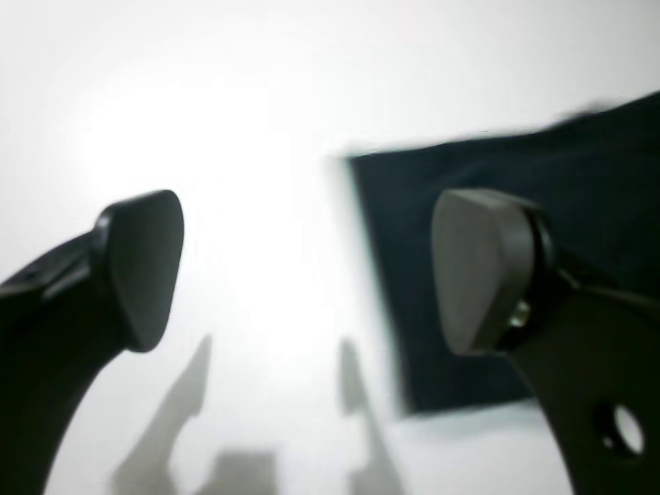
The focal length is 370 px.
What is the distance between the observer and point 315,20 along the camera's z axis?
34.3 centimetres

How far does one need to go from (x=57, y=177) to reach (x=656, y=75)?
0.519 metres

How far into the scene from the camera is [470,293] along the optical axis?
77 mm

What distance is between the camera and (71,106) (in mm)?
292

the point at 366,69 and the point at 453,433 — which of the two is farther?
the point at 366,69

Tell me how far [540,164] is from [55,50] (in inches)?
16.48

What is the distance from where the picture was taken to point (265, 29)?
33.5 centimetres

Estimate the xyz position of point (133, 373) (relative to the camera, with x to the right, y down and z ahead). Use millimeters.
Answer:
(-122, 78, 227)

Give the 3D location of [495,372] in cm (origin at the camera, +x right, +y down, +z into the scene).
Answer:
(10.5, 8.0, 24.0)

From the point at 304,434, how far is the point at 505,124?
11.02 inches

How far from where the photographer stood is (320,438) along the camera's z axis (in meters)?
0.219

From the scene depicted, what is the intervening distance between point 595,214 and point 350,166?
19.9cm

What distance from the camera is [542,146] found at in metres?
0.313

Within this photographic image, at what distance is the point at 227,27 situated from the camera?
333 mm

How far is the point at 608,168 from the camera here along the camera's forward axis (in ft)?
1.039

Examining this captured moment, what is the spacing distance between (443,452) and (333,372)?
79 millimetres

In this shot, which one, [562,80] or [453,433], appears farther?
[562,80]

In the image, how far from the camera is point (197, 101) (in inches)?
11.80

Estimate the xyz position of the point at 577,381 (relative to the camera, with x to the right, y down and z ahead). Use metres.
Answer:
(0.042, 0.023, 0.064)

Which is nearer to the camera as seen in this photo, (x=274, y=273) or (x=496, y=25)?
(x=274, y=273)

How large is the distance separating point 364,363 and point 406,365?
0.090 ft
